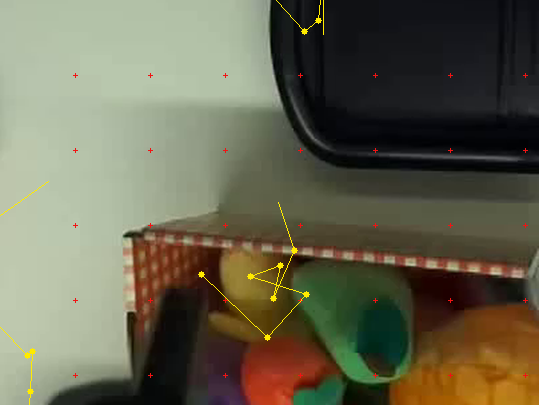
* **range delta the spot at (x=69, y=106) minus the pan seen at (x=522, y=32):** 0.086 meters
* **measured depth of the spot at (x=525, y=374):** 0.473 meters
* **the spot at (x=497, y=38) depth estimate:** 0.540 meters
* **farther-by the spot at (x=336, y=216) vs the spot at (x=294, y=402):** 0.110 meters
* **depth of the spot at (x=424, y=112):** 0.563 meters
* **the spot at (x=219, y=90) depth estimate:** 0.597 meters
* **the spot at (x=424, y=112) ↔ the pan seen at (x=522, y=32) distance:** 0.069 meters
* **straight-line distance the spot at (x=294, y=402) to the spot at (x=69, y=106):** 0.247 meters
